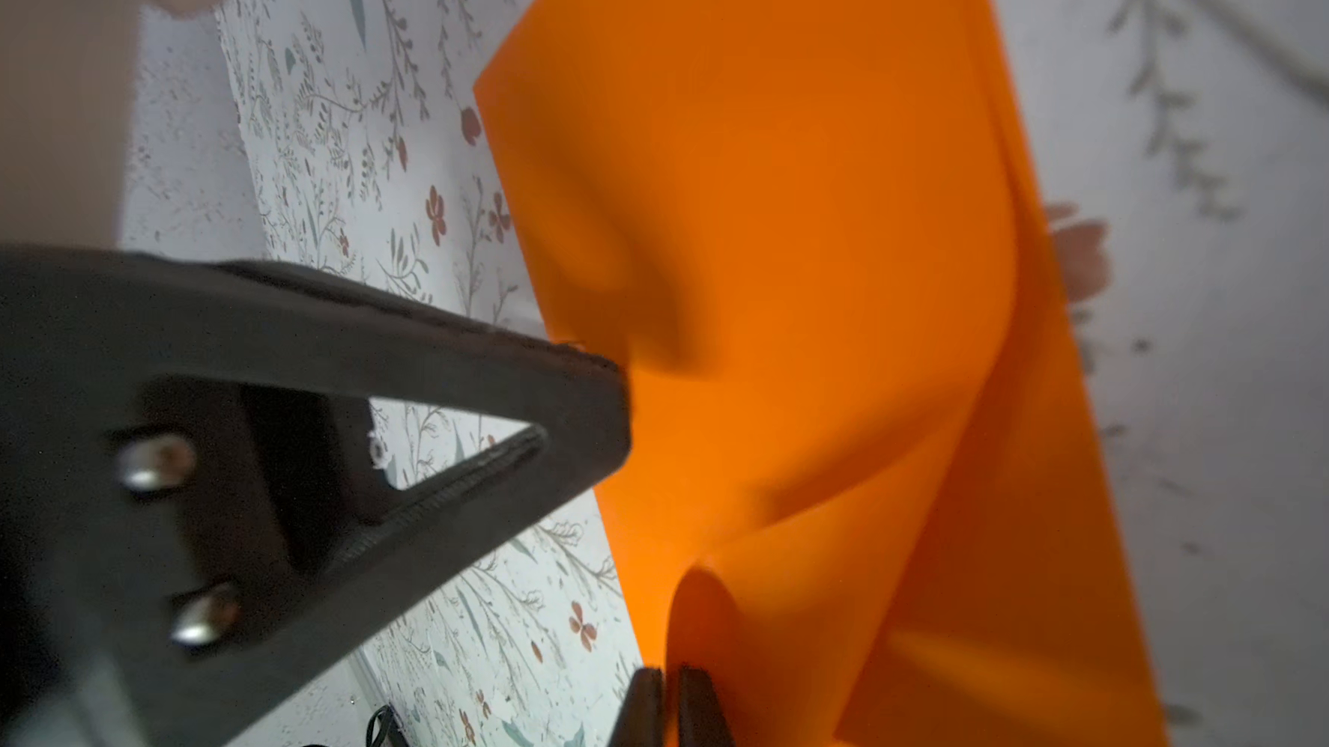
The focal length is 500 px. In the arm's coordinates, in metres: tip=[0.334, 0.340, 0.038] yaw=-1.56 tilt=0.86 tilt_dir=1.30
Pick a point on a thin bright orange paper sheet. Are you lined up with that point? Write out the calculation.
Thin bright orange paper sheet: pixel (758, 144)
Going straight down, the gripper lands at: (731, 650)
Error right in the image ≈ 0.010 m
Error up in the image ≈ 0.089 m
Image right, in the arm's axes = (cos(yaw), sin(yaw)) = (cos(-1.56), sin(-1.56)) = (0.011, -1.000)
Image up, in the arm's axes = (-sin(yaw), cos(yaw)) = (1.000, 0.011)
Move = error right × image right + error up × image up = 0.010 × (0.011, -1.000) + 0.089 × (1.000, 0.011) = (0.089, -0.009) m
Target = tip + move = (0.334, 0.340) + (0.089, -0.009) = (0.423, 0.331) m
Distance to move = √(0.089² + (-0.009)²) = 0.089 m
Lined up (within 0.02 m)? 0.089 ≥ 0.02, so no
